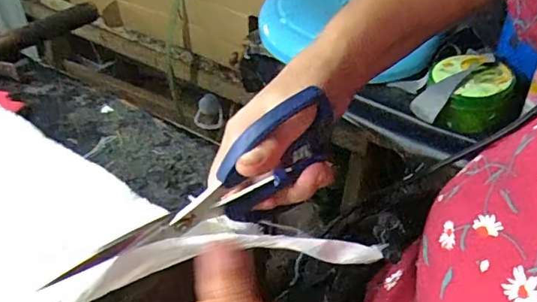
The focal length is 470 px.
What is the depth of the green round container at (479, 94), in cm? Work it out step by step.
Opposite edges: (427, 85), (522, 85)
True span across the line of sight ≈ 12.4 cm
Span in pixels = 522 - 427 = 95 px
Depth = focal length × true span / span in pixels = 470 × 12.4 / 95 = 61.3 cm
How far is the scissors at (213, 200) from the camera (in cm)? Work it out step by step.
Opposite edges: (54, 284), (305, 88)
True span across the line of sight ≈ 18.9 cm
Span in pixels = √((305 - 54)² + (284 - 88)²) = 318 px
Depth = focal length × true span / span in pixels = 470 × 18.9 / 318 = 27.9 cm
